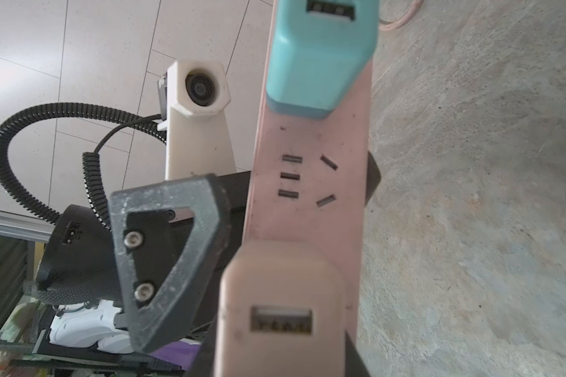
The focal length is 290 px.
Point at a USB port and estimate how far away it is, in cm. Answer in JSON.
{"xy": [317, 5], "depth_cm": 7.1}
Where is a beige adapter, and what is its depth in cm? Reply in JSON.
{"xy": [259, 353], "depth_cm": 6.5}
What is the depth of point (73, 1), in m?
0.46
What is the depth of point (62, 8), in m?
0.46
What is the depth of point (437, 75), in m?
0.28
